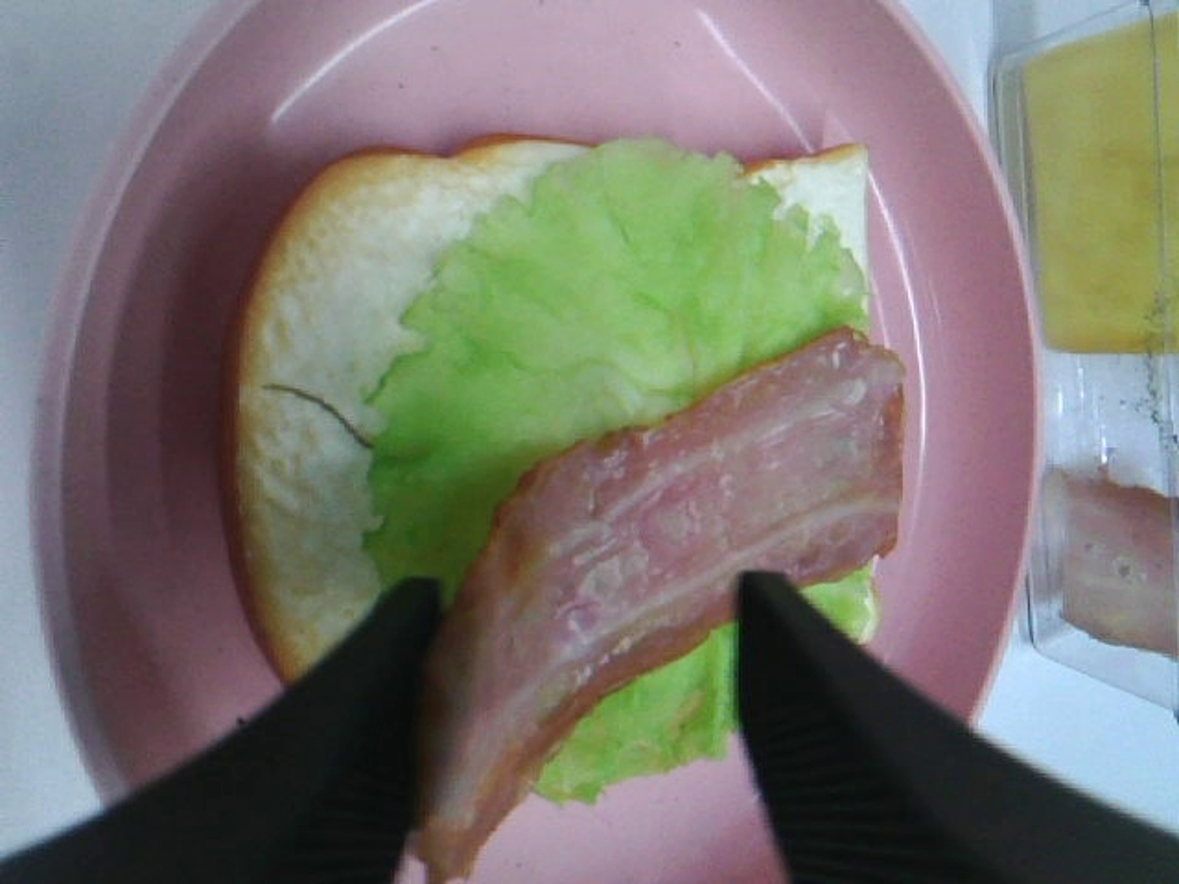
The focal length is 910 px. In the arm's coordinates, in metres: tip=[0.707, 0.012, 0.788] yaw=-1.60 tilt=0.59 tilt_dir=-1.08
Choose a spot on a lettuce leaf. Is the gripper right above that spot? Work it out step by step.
Lettuce leaf: at (603, 299)
Spot straight below the gripper: (541, 615)
Offset right in the picture ≈ 0.023 m
Offset up in the picture ≈ 0.046 m
Picture right, in the arm's axes = (cos(yaw), sin(yaw)) = (cos(-1.60), sin(-1.60)) = (-0.029, -1.000)
Picture up, in the arm's axes = (-sin(yaw), cos(yaw)) = (1.000, -0.029)
Move = offset right × picture right + offset up × picture up = 0.023 × (-0.029, -1.000) + 0.046 × (1.000, -0.029) = (0.045, -0.024) m
Goal = tip + move = (0.707, 0.012) + (0.045, -0.024) = (0.752, -0.012) m
Distance to move = √(0.045² + (-0.024)²) = 0.051 m
Lined up (within 0.02 m)? 0.051 ≥ 0.02, so no
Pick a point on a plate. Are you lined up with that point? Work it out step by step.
Plate: at (280, 87)
Spot straight below the gripper: (541, 615)
Offset right in the picture ≈ -0.028 m
Offset up in the picture ≈ 0.076 m
Picture right, in the arm's axes = (cos(yaw), sin(yaw)) = (cos(-1.60), sin(-1.60)) = (-0.029, -1.000)
Picture up, in the arm's axes = (-sin(yaw), cos(yaw)) = (1.000, -0.029)
Move = offset right × picture right + offset up × picture up = -0.028 × (-0.029, -1.000) + 0.076 × (1.000, -0.029) = (0.077, 0.026) m
Goal = tip + move = (0.707, 0.012) + (0.077, 0.026) = (0.784, 0.038) m
Distance to move = √(0.077² + 0.026²) = 0.081 m
Lined up (within 0.02 m)? 0.081 ≥ 0.02, so no
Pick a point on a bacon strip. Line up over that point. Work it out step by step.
Bacon strip: at (619, 544)
Spot straight below the gripper: (541, 615)
Offset right in the picture ≈ 0.019 m
Offset up in the picture ≈ 0.007 m
Picture right, in the arm's axes = (cos(yaw), sin(yaw)) = (cos(-1.60), sin(-1.60)) = (-0.029, -1.000)
Picture up, in the arm's axes = (-sin(yaw), cos(yaw)) = (1.000, -0.029)
Move = offset right × picture right + offset up × picture up = 0.019 × (-0.029, -1.000) + 0.007 × (1.000, -0.029) = (0.006, -0.019) m
Goal = tip + move = (0.707, 0.012) + (0.006, -0.019) = (0.713, -0.007) m
Distance to move = √(0.006² + (-0.019)²) = 0.01992 m
Lined up before moving (within 0.02 m)? 0.01992 < 0.02, so yes
